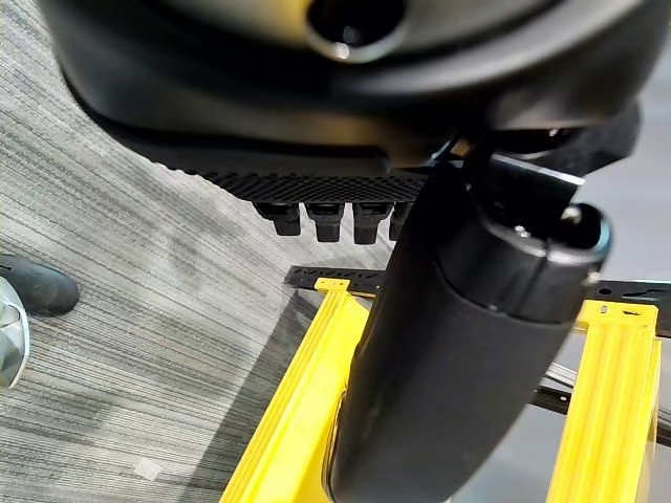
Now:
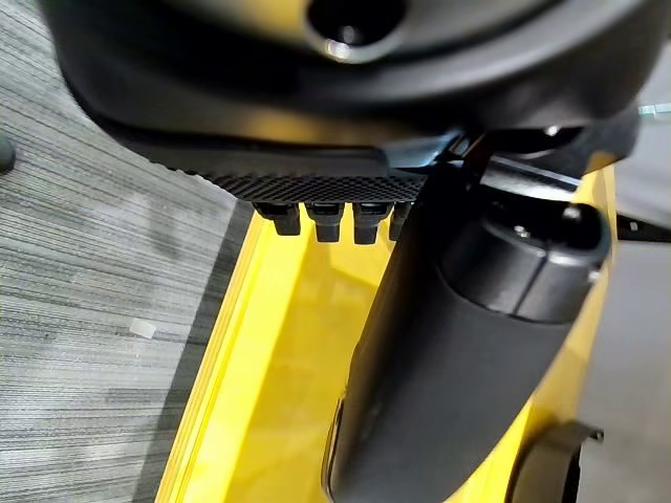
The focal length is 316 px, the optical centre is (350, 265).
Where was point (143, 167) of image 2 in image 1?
[191, 308]
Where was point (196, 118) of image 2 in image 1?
on the gripper
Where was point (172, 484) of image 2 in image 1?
out of view
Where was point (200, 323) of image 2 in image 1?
[205, 466]
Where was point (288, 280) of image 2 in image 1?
[308, 445]
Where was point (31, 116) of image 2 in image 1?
[105, 265]
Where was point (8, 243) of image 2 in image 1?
[47, 381]
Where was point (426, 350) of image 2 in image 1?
on the gripper
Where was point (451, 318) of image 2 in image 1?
on the gripper
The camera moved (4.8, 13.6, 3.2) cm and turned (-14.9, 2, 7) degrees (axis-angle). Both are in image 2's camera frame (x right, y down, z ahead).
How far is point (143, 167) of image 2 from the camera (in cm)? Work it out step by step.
Same point in image 1: (191, 308)
Lens distortion: small
With the camera's turn undone = (191, 308) rotated by (14.9, -2, -7) degrees = (180, 246)
Shift in y = 246 − 167 = 79 px
Pixels from centre = 246 − 265 = -19 px
Depth = (focal length × move down − pixels from centre × move ahead) / shift = (316 × 13.6 − (-19) × 3.2) / 79 = (4297.6 − (-60.8)) / 79 = 4358.4 / 79 = 55.2 cm
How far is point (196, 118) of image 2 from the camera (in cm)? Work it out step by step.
Same point in image 1: it moves with the camera, so can't triangulate
Estimated depth ≈ 5.4 cm
